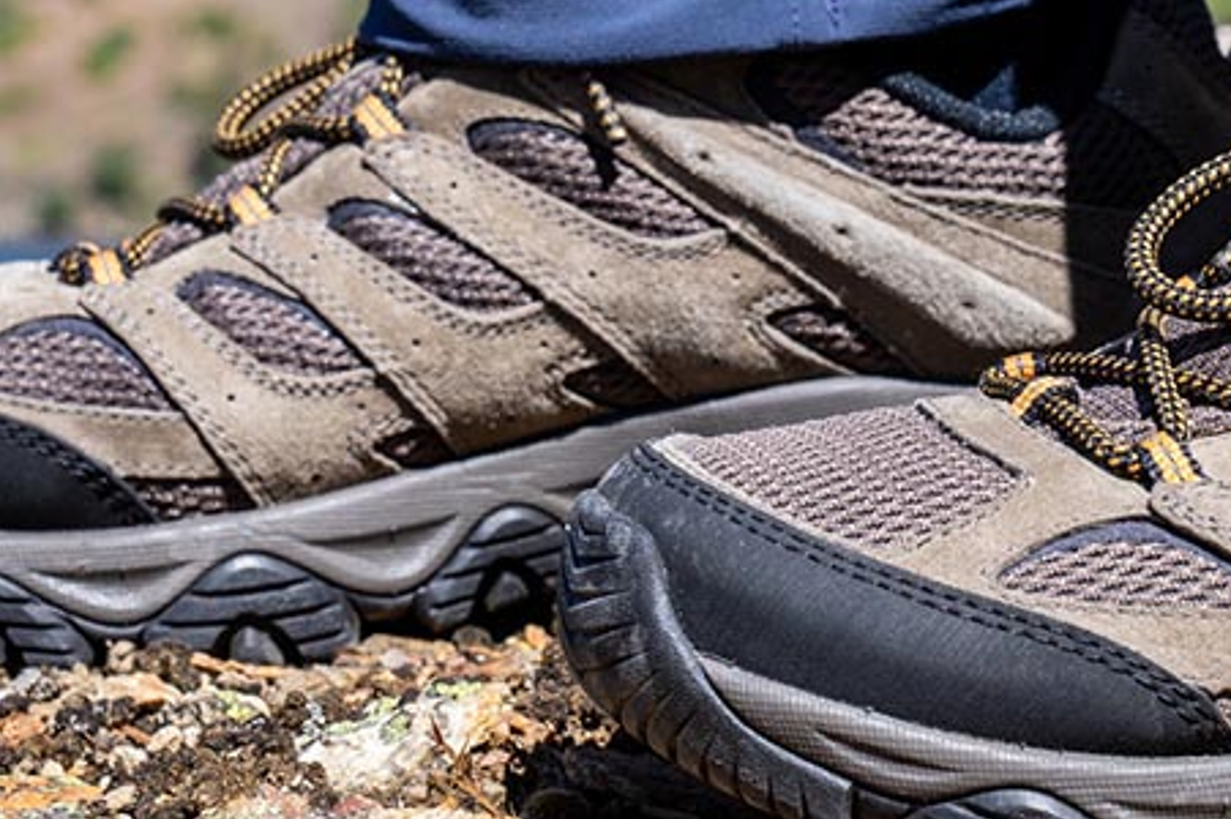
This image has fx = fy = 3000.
Q1. Less than 1000 millimetres between the lens and the black rubber toe cap at pixel (899, 631)? (Y/N)
A1. Y.

Q2. Where along the depth axis is the pair of hiking shoes at pixel (1139, 481), counting from the camera? I need it in mm. A rough figure will do.
A2. 480 millimetres from the camera.

Q3. Please determine how far apart the surface at (590, 17) and the black rubber toe cap at pixel (899, 631) are. I need it in mm. A rough figure will do.
A3. About 167 millimetres.

Q4. How far into the scene is the surface at (211, 391), counting from the camera? I need it in mm. A rough figure will do.
A4. 583 millimetres or so.

Q5. What's the camera depth reading for the surface at (806, 656)? I need it in mm. A rough figure will do.
A5. Roughly 459 millimetres.

Q6. What's the distance between the pair of hiking shoes at pixel (1139, 481) and the surface at (211, 391)? I need it in mm. A rough figure will do.
A6. It's about 206 millimetres.

